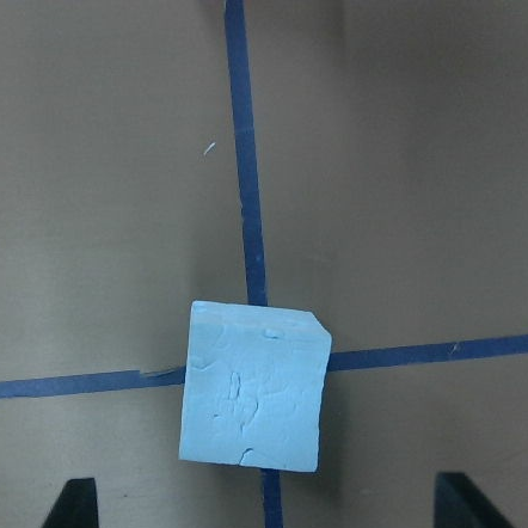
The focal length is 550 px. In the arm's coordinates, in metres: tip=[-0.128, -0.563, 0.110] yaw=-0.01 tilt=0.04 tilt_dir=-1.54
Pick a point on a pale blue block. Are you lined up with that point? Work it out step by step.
Pale blue block: at (257, 358)
Spot straight below the gripper: (248, 397)
Gap right in the image ≈ 0.004 m
Gap up in the image ≈ 0.017 m
Image right, in the arm's axes = (cos(yaw), sin(yaw)) = (cos(-0.01), sin(-0.01)) = (1.000, -0.010)
Image up, in the arm's axes = (-sin(yaw), cos(yaw)) = (0.010, 1.000)
Move = gap right × image right + gap up × image up = 0.004 × (1.000, -0.010) + 0.017 × (0.010, 1.000) = (0.004, 0.017) m
Goal = tip + move = (-0.128, -0.563) + (0.004, 0.017) = (-0.124, -0.546) m
Length of the move = √(0.004² + 0.017²) = 0.017 m
Lined up (within 0.02 m)? 0.017 < 0.02, so yes
